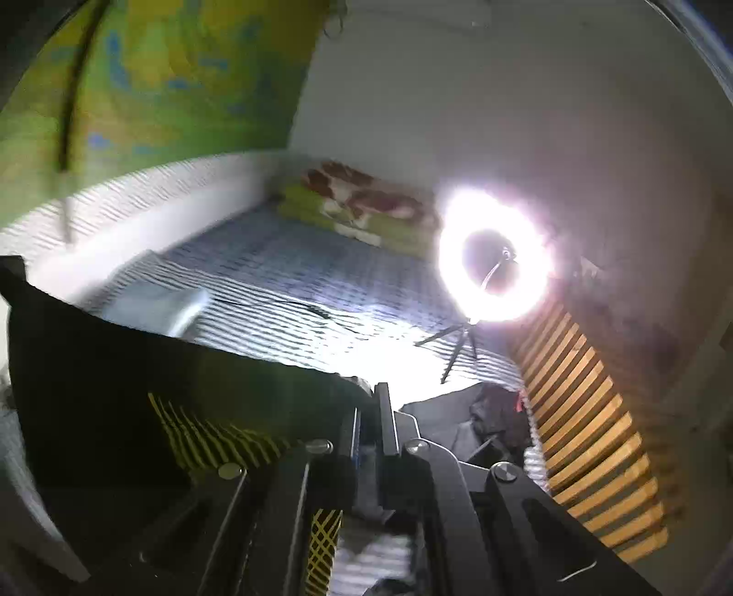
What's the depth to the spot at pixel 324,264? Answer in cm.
110.5 cm
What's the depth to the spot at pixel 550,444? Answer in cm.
55.0 cm
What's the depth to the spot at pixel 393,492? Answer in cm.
7.0 cm
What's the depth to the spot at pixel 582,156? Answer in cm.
125.0 cm
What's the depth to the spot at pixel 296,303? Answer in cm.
83.2 cm
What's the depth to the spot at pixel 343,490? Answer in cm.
6.9 cm
